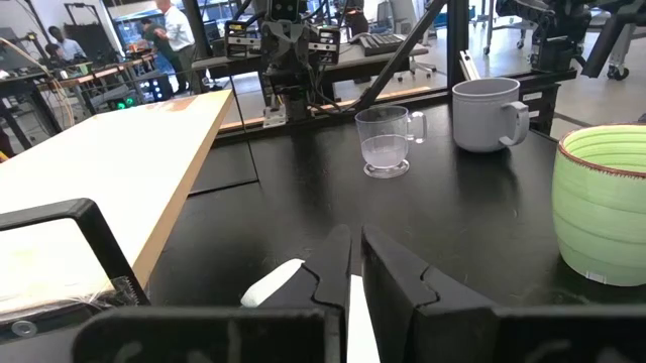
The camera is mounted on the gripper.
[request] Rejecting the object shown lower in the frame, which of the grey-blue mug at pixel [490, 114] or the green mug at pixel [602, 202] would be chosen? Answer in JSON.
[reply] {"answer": "the grey-blue mug"}
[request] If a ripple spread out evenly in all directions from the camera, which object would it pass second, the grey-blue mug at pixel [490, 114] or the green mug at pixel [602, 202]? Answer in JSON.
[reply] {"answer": "the grey-blue mug"}
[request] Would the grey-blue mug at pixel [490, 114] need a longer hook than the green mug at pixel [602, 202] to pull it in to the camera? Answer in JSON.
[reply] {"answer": "yes"}
